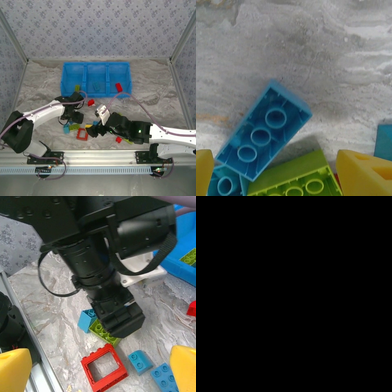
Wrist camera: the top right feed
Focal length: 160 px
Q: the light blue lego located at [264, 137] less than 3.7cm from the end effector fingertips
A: yes
